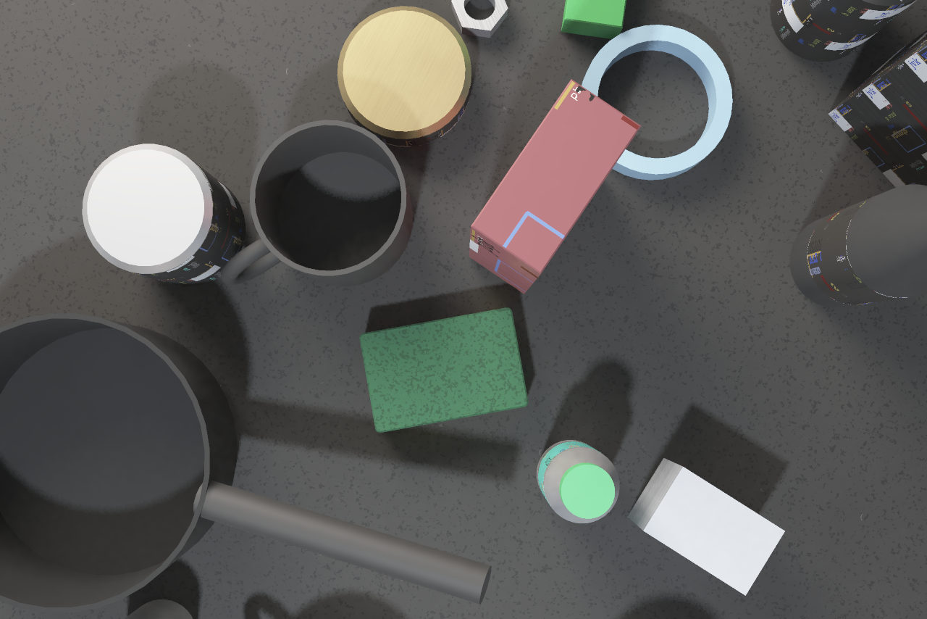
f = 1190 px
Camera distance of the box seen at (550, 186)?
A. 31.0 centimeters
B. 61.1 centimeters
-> B
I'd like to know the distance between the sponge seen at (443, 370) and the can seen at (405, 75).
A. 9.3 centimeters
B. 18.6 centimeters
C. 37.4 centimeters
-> B
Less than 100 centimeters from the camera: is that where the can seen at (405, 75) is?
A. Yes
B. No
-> A
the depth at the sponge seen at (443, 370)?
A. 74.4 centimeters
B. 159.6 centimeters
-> A
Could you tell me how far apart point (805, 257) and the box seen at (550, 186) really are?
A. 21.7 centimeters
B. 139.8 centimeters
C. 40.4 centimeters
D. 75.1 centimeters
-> A
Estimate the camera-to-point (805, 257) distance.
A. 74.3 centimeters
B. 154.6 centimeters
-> A
